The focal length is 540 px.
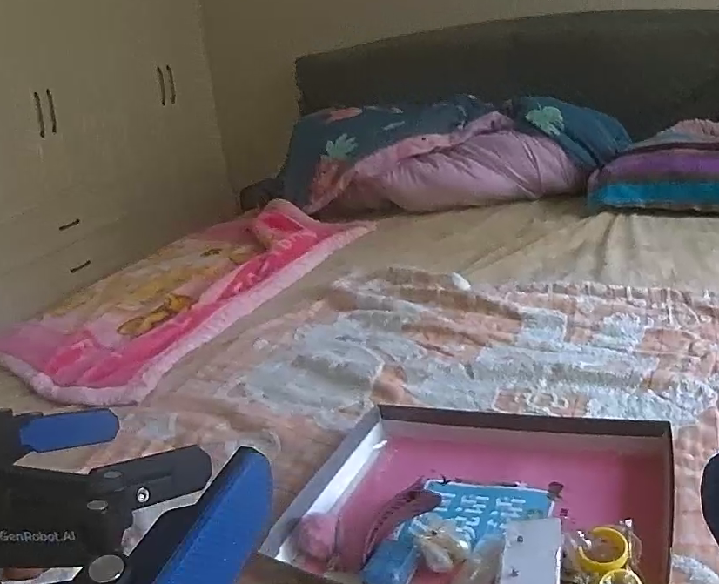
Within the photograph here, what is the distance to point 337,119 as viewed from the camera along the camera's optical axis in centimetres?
163.5

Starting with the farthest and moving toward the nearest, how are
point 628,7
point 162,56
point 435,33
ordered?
point 162,56 > point 435,33 > point 628,7

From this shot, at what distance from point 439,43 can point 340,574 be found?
7.288 ft

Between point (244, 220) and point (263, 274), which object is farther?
point (244, 220)

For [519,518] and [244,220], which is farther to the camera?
[244,220]

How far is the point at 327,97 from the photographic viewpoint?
2469 millimetres

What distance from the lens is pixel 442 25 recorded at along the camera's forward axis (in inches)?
88.41

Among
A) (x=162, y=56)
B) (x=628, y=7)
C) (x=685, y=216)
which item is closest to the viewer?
(x=685, y=216)

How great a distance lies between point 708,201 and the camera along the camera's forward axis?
1.027m

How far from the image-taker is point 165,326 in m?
0.970

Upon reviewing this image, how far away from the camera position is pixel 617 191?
1.157 metres

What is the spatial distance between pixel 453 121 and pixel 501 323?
939 millimetres

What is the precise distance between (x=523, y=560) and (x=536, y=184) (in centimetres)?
122.7

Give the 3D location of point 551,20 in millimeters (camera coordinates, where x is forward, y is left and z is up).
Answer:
(1937, -746, 1158)

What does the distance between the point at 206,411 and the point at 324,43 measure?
2.352 m

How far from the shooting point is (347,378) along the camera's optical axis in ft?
2.288

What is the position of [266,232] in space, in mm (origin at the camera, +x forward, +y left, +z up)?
(1464, 260, 162)

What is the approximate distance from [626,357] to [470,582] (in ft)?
1.274

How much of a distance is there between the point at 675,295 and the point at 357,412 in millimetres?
500

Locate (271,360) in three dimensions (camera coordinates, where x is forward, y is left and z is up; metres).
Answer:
(0.803, 0.136, -0.102)

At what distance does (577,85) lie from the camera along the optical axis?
6.141ft

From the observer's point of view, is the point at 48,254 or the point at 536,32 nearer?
the point at 536,32

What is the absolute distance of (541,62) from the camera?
1.933 metres
